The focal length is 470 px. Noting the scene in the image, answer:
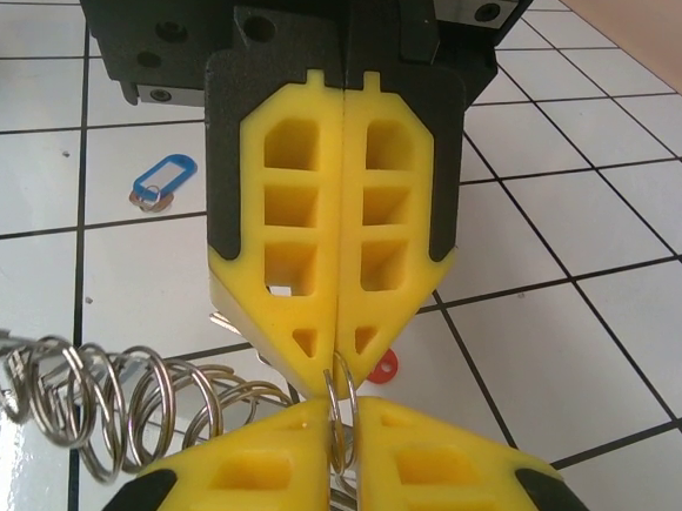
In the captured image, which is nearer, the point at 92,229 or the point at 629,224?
the point at 92,229

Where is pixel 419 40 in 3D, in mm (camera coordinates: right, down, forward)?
(16, -44, 95)

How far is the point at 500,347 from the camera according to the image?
0.888 feet

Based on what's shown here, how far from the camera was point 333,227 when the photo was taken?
9.2 centimetres

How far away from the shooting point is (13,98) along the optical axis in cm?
34.2

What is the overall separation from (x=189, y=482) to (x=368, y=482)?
0.079 feet

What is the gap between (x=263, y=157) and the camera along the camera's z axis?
0.088 metres

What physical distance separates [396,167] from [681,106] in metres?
0.553

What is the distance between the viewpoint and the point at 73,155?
1.031ft

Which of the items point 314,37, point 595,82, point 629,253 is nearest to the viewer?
point 314,37

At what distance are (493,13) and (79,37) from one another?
1.382 ft

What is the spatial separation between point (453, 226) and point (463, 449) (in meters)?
0.047

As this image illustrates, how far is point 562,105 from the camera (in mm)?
462

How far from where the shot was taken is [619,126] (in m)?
0.453

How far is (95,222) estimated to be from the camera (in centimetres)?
28.1

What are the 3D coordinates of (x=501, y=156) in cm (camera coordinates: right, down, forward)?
(13.5, -8.3, 39.0)

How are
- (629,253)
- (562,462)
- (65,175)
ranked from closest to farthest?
(562,462) < (65,175) < (629,253)

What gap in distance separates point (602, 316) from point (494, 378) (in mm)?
96

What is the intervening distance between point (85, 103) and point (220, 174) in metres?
0.332

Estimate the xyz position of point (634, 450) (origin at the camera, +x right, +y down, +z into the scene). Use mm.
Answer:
(153, 102, 243)

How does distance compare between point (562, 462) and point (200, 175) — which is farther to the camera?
point (200, 175)

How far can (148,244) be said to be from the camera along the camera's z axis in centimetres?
27.7

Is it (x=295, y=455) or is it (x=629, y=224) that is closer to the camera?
(x=295, y=455)
